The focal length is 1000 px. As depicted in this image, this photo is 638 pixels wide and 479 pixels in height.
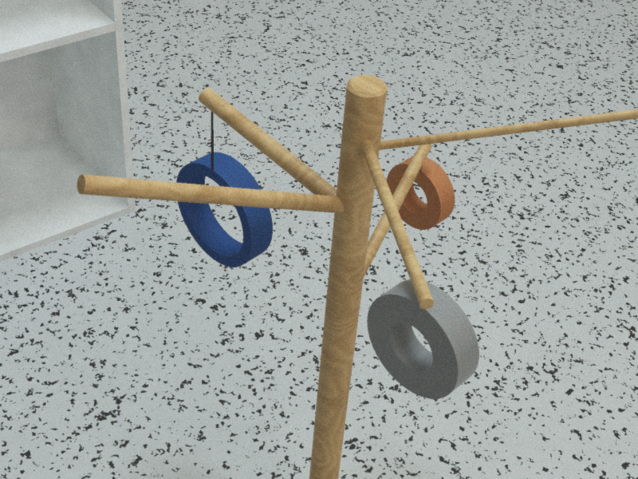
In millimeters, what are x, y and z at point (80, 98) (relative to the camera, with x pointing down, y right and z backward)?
(-187, -317, -1325)

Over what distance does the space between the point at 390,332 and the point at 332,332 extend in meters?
0.19

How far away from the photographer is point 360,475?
3.376 feet

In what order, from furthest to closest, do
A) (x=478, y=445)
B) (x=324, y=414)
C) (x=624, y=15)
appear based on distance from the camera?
(x=624, y=15)
(x=478, y=445)
(x=324, y=414)

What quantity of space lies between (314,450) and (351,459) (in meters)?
0.19

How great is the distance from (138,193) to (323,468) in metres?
0.38

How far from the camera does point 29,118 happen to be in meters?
1.40

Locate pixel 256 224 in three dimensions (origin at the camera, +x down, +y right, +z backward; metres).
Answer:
(-0.012, -0.051, -0.813)

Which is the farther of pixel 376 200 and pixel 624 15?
pixel 624 15

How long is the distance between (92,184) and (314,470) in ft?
1.33

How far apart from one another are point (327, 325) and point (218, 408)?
35.6 centimetres

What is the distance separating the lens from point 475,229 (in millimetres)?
1350

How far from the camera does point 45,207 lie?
4.298 feet

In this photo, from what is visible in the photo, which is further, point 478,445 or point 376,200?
point 376,200

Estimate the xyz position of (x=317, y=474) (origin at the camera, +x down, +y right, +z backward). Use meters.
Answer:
(0.207, -0.002, -0.883)

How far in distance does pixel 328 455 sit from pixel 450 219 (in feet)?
1.87

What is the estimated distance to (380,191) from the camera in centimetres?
60.9

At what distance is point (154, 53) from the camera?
1.65 metres

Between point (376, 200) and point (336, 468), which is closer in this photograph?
point (336, 468)

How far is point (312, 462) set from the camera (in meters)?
0.88

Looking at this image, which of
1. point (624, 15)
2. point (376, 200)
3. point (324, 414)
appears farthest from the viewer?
point (624, 15)

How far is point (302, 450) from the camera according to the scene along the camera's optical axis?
1.05 m

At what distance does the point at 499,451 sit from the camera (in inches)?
41.90
